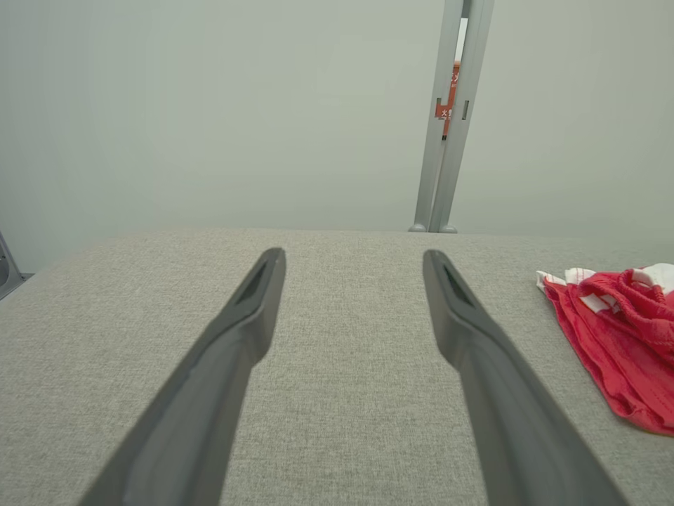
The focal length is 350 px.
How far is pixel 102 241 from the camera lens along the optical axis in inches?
17.07

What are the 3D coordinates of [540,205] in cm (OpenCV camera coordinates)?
(43.7, -10.2, 72.7)

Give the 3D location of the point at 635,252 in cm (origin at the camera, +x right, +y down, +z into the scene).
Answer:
(37.6, 0.0, 41.9)

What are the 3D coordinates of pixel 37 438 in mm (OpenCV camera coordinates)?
(-183, 113, 204)

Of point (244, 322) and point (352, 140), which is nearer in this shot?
point (244, 322)

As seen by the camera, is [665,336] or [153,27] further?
[153,27]

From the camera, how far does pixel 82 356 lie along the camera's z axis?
0.257 metres

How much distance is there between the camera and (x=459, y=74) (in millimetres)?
606

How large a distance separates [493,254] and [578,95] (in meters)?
0.451

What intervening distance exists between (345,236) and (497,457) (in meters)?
0.377

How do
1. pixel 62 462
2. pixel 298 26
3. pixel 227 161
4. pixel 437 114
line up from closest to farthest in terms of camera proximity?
1. pixel 62 462
2. pixel 298 26
3. pixel 437 114
4. pixel 227 161

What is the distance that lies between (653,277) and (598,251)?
0.155 metres

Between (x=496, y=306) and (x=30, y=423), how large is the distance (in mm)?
356

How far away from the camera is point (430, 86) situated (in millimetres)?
613

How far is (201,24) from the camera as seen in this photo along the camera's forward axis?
56.5 cm

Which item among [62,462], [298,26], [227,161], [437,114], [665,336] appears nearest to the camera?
[62,462]

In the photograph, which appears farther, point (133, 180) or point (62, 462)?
point (133, 180)

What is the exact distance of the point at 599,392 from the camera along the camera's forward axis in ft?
0.761

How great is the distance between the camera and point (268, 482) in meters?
0.187

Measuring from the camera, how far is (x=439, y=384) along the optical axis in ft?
0.779

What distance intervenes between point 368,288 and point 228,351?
0.261 metres

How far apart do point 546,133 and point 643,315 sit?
52.5 cm

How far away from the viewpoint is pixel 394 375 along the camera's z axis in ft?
0.798
